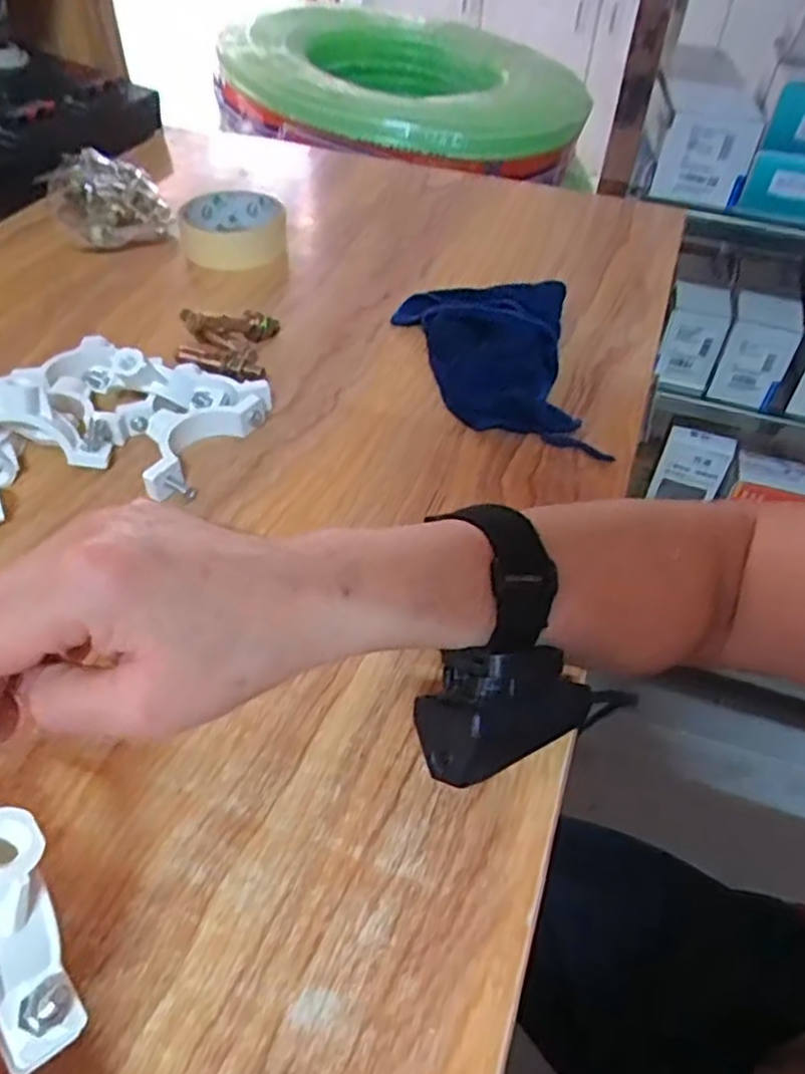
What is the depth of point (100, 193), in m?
0.606
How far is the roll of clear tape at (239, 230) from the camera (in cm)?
60.0
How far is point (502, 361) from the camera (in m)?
0.460
